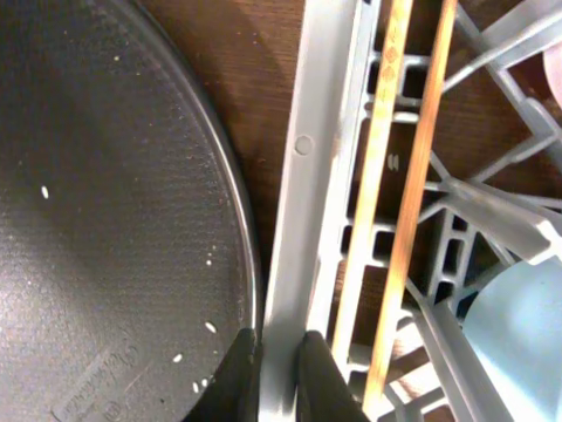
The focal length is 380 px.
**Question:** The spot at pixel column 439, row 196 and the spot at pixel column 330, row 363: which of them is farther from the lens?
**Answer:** spot at pixel column 439, row 196

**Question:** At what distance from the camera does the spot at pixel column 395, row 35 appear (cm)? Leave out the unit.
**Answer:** 13.7

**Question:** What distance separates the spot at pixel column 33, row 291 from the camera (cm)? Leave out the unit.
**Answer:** 21.6

